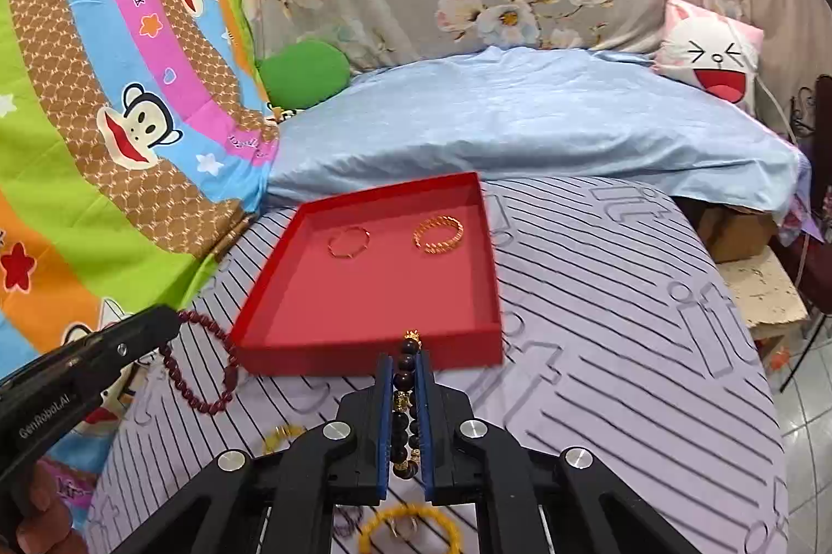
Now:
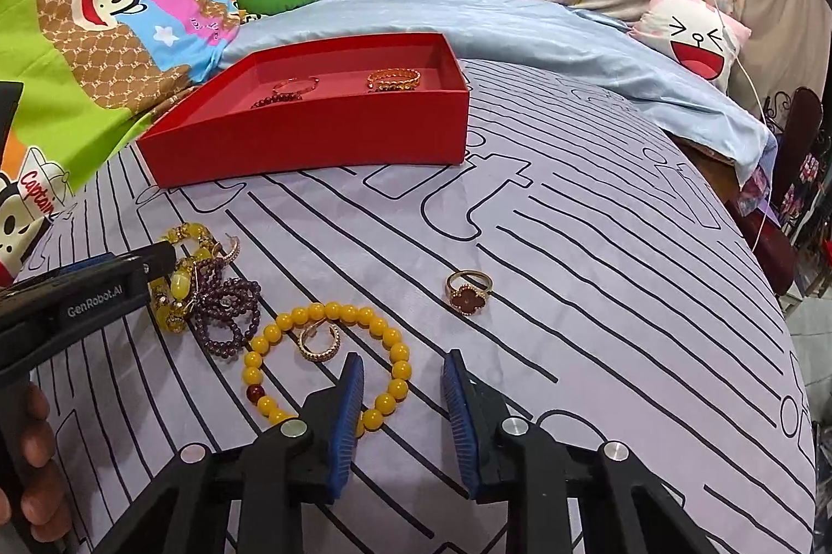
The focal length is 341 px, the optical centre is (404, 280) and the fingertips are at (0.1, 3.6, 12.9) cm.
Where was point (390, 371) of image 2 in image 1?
[449, 547]
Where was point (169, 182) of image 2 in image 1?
[259, 370]
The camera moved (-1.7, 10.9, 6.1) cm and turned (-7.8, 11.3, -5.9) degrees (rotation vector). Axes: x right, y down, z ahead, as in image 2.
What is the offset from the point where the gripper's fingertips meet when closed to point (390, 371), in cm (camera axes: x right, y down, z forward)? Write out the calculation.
Same point in image 1: (449, 547)
Lens distortion: too large to triangulate
Depth by eye ≈ 12.7 cm
Right of the camera = (x - centre x) * depth / focal length = (390 - 404) * 12.7 / 341 = -0.5 cm
Down from the camera = (y - centre y) * depth / focal length = (371 - 280) * 12.7 / 341 = 3.4 cm
Offset = (right, down, depth) - fingertips = (-0.5, 3.4, 12.7) - (0.1, 3.6, 12.9) = (-0.6, -0.2, -0.2) cm
Would closing now pinch that exact spot? yes
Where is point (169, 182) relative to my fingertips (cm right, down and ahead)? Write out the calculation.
Same point in image 1: (259, 370)
Lens distortion: too large to triangulate
Depth by eye ≈ 21.2 cm
Right of the camera ≈ -18.4 cm
Down from the camera ≈ -7.7 cm
Offset = (right, down, depth) - fingertips = (-18.4, -7.7, 21.2) - (0.1, 3.6, 12.9) = (-18.5, -11.3, 8.3) cm
Would closing now pinch that exact spot? no
